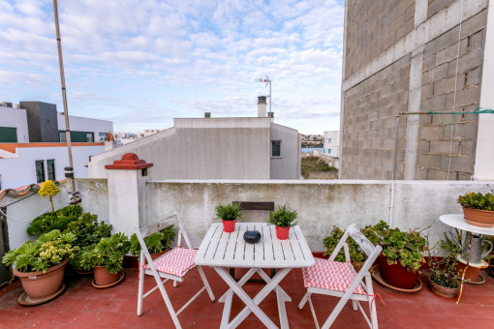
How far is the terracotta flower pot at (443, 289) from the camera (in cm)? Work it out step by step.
Opposite edges: (428, 282), (457, 294)
Physical size ≈ 36.1 cm
Apparent size = √((457 - 428)² + (294 - 282)²) = 31 px
Focal length ≈ 230 px
Depth = focal length × physical size / apparent size = 230 × 36.1 / 31 = 267.8 cm
